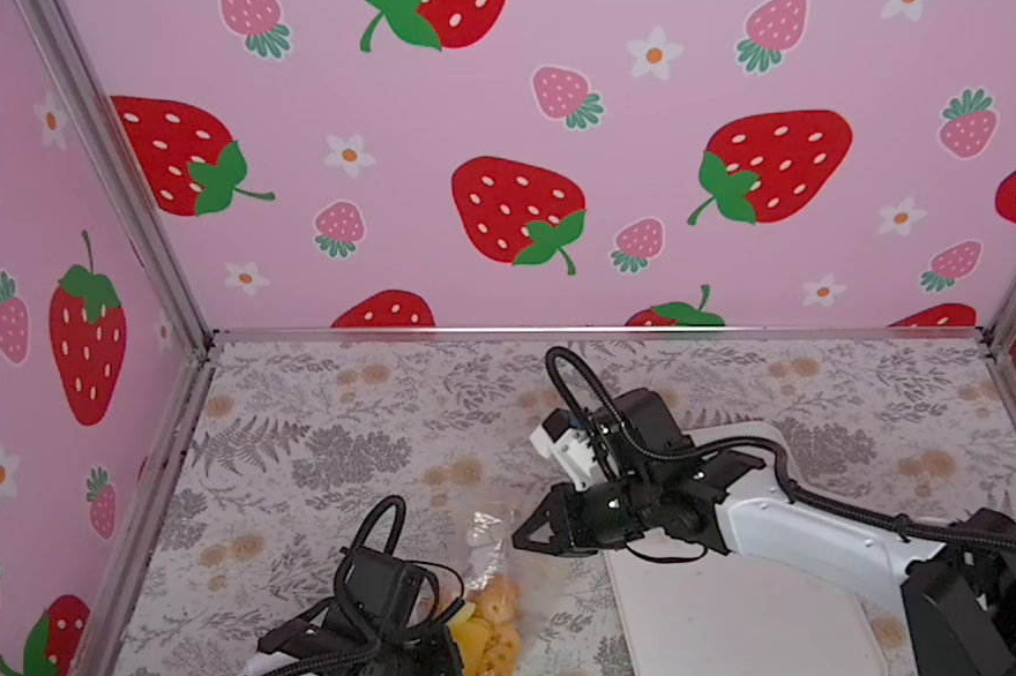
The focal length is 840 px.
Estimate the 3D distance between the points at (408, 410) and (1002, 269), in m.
0.86
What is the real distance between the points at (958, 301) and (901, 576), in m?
0.84
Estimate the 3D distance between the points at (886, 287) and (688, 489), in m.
0.69
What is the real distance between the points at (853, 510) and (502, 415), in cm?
62.2
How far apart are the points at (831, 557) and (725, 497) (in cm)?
10.2
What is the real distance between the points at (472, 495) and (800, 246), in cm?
56.8
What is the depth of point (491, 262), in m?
1.18
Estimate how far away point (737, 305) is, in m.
1.25
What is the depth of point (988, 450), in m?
1.11
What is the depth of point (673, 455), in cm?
74.2
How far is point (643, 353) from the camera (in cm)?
122.1
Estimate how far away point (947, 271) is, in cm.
119.8
